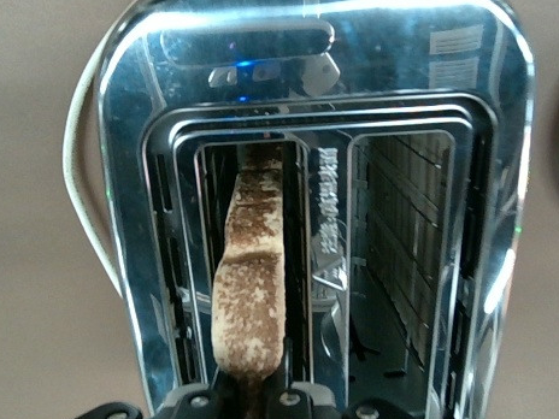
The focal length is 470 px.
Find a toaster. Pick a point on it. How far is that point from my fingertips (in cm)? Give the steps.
Where the fingertips would meet: pixel (257, 364), depth: about 16.4 cm
Toaster: pixel (383, 68), depth: about 14.8 cm
Ahead = object depth - fingertip depth = 14.8 - 16.4 = -1.6 cm
Right of the fingertips: about 4.1 cm
Down from the fingertips: about -10.0 cm
Straight-line distance = sqrt(ahead^2 + right^2 + down^2) = sqrt((-1.6)^2 + 4.1^2 + (-10.0)^2) = 10.9 cm
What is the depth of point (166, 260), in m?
0.17
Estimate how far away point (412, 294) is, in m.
0.21
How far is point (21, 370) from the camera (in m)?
0.39
